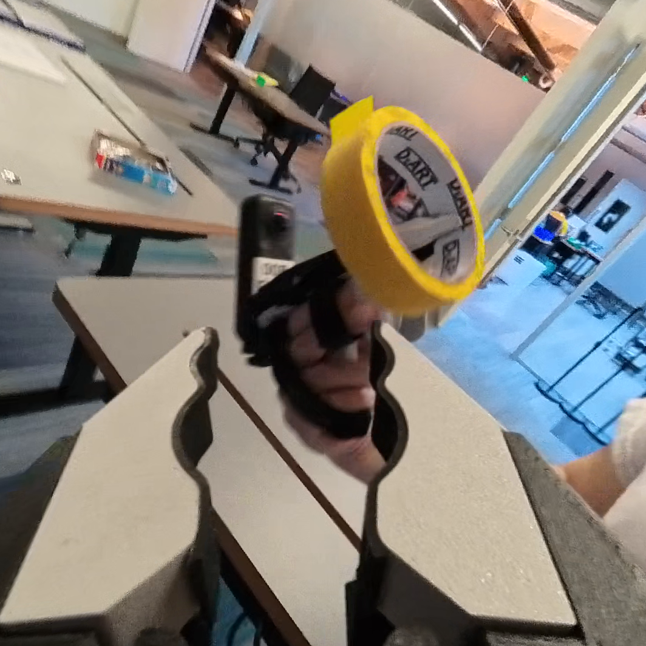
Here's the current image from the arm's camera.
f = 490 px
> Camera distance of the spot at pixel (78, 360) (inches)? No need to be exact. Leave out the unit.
58
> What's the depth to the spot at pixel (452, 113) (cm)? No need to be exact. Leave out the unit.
498
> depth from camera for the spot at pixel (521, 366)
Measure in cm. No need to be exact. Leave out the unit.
458
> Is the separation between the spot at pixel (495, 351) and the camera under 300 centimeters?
nope
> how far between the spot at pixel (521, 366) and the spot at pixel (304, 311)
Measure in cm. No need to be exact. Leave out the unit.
464
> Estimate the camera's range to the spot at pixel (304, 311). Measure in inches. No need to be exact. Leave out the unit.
13
